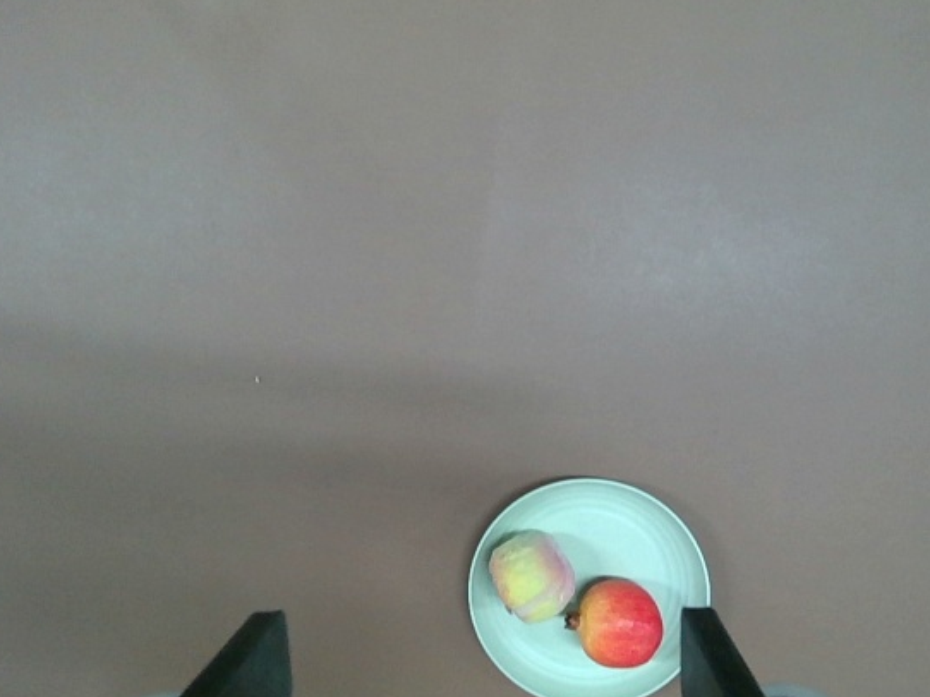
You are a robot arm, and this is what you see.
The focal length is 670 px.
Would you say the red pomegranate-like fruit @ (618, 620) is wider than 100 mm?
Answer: No
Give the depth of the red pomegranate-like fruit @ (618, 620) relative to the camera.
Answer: 571 mm
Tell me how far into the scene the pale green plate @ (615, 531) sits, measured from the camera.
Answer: 622 mm
